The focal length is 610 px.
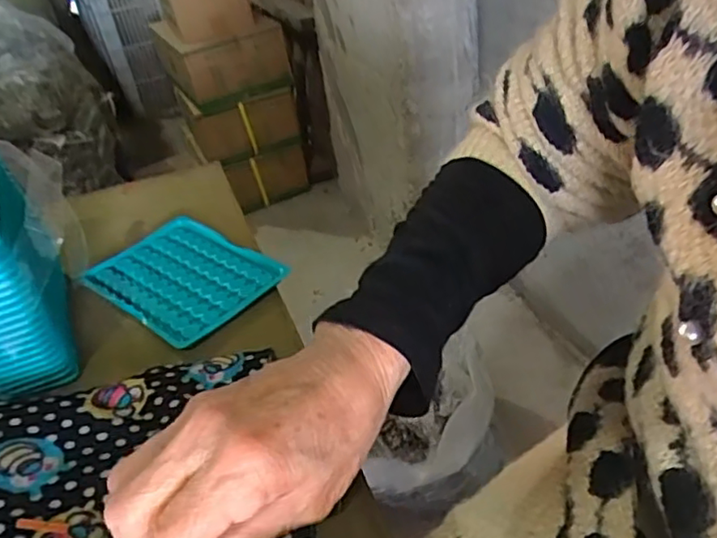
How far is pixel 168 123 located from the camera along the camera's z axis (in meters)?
2.50

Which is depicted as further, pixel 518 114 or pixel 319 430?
pixel 518 114

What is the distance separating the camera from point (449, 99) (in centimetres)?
132.5

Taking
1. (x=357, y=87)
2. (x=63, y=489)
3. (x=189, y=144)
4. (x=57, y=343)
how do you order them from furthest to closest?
(x=189, y=144) > (x=357, y=87) > (x=57, y=343) > (x=63, y=489)

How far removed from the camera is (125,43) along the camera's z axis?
2448 mm

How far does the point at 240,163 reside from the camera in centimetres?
188.5

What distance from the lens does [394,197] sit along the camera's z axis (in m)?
1.37

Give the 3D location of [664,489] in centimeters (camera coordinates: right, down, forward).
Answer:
(11.4, 8.2, 22.5)

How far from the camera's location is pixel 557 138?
0.32 metres

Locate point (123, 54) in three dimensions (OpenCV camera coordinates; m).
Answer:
(-0.939, -0.862, 2.493)

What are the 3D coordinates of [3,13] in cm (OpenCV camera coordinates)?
(-86.3, -62.5, 153.0)

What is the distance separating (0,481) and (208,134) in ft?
5.25

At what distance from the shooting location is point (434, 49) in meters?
1.28

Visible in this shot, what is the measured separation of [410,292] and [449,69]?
3.597 ft

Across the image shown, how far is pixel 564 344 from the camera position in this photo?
53.46 inches

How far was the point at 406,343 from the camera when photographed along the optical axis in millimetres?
293

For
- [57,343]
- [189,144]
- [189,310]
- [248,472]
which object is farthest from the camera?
[189,144]

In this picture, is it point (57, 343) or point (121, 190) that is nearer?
point (57, 343)

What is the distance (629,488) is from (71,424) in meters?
0.29

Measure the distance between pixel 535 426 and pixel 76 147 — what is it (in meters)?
1.30

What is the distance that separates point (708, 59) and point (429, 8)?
1.13m

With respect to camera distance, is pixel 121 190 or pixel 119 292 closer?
pixel 119 292

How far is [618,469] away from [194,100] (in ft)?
5.29
